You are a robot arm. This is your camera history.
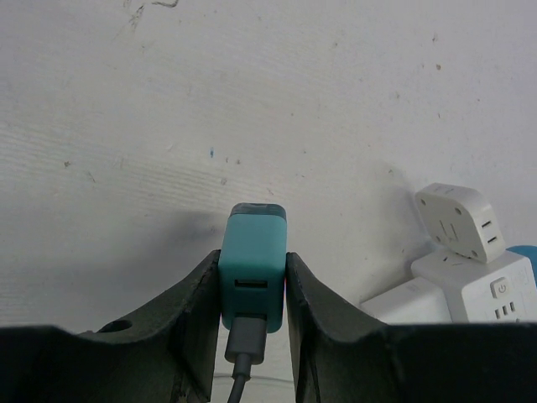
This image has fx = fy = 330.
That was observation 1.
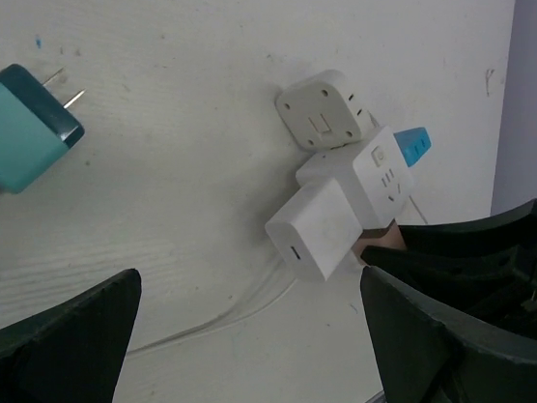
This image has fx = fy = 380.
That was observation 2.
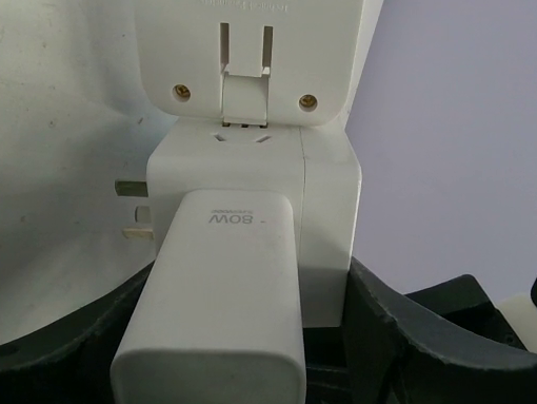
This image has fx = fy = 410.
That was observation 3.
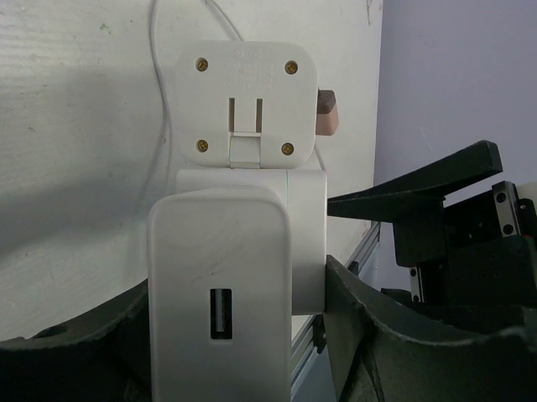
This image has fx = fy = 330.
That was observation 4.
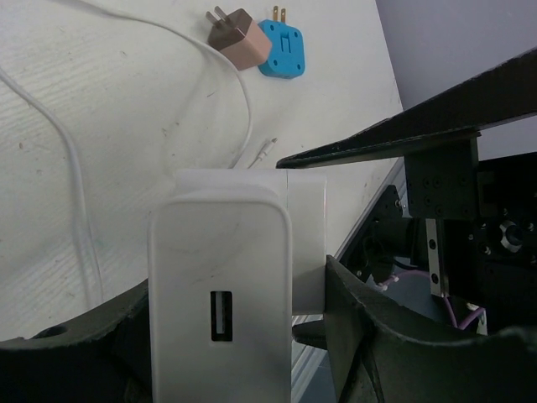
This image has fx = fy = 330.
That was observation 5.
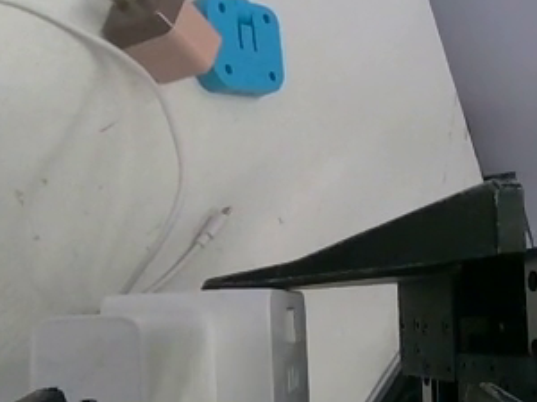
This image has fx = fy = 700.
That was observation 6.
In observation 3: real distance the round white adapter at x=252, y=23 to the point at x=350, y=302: 85 mm
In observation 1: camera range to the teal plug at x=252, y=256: 124 mm
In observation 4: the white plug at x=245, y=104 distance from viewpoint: 139 mm
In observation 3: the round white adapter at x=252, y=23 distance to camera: 112 mm
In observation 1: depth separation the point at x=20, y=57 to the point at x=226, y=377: 49 mm
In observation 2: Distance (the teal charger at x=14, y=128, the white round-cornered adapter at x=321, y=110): 189 mm
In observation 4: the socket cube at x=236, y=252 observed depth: 84 mm
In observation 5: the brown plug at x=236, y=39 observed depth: 288 mm
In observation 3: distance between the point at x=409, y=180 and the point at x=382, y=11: 315 mm
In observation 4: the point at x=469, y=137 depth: 655 mm
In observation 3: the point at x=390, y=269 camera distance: 725 mm
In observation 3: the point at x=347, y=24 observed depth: 111 mm
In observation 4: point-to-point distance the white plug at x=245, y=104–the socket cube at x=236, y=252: 78 mm
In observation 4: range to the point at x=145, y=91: 196 mm
